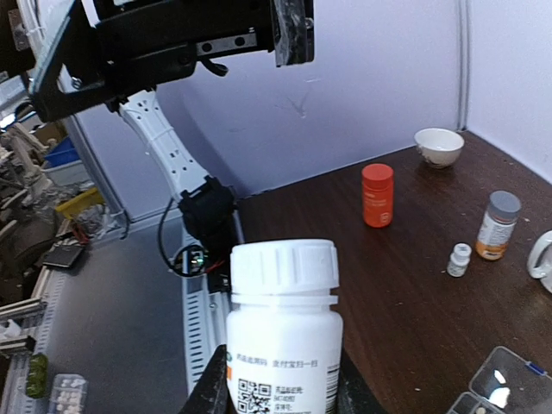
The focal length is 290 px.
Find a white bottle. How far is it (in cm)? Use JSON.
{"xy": [285, 329], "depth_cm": 6.1}
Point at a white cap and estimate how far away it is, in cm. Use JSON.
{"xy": [285, 266], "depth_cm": 6.7}
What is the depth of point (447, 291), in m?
0.379
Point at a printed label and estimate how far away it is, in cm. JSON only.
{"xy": [267, 384], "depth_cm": 5.7}
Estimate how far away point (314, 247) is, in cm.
7.0
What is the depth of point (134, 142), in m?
0.598
